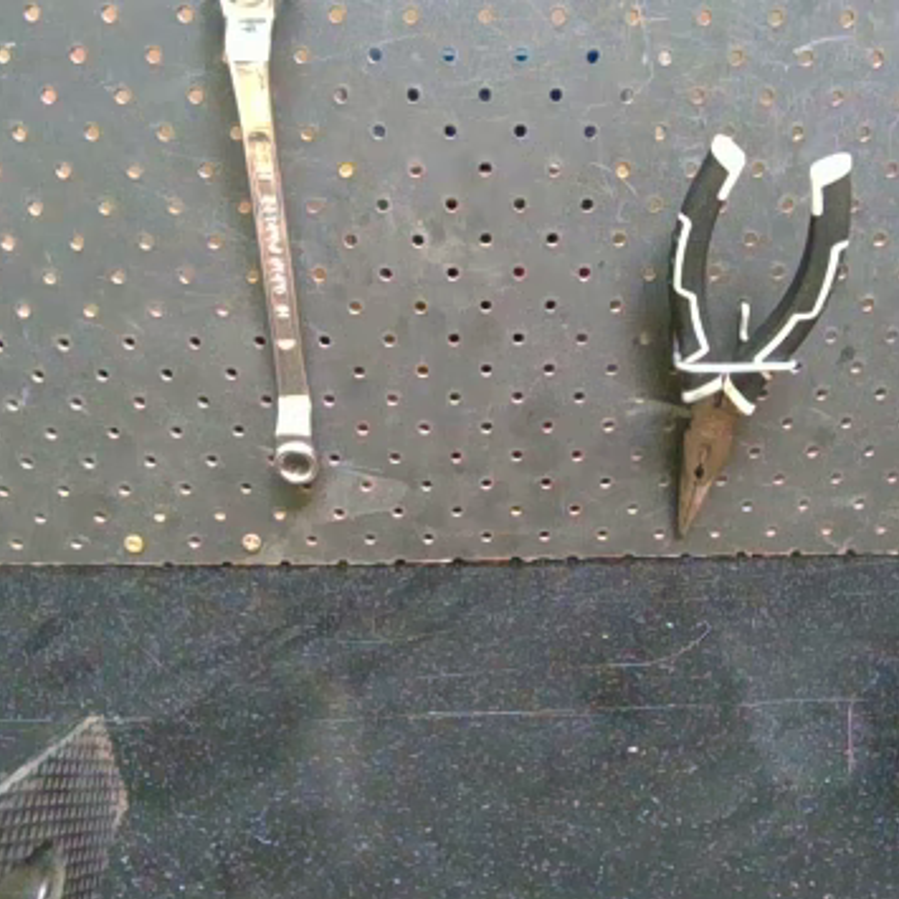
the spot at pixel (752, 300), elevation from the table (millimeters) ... 119
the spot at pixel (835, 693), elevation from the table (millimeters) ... 0
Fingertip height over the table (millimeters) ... 151
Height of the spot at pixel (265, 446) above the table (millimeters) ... 57
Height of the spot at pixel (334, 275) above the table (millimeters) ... 129
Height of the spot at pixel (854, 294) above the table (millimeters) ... 121
